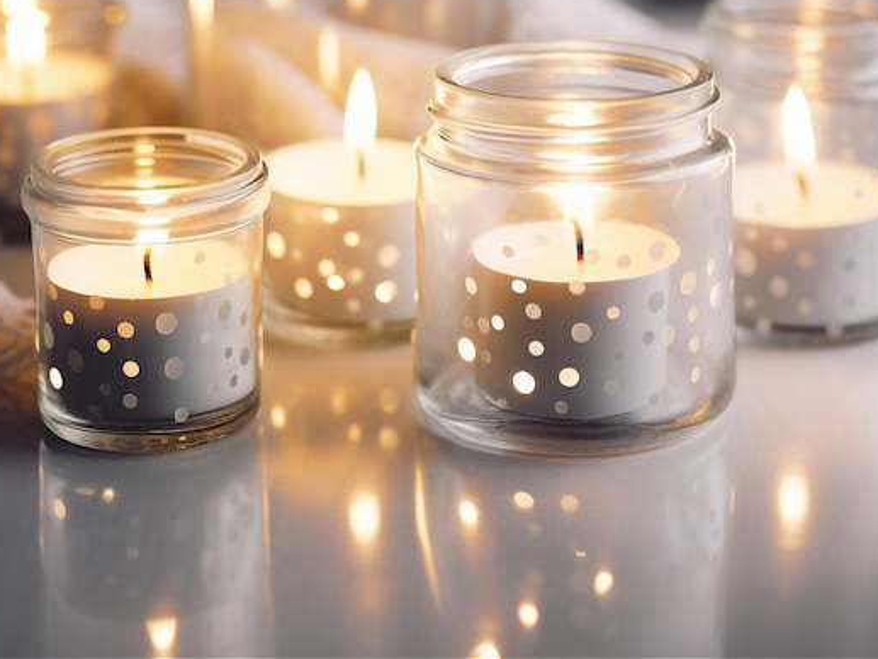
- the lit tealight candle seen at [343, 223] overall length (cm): 6.2
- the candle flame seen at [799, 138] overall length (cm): 2.8
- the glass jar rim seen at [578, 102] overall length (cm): 6.2
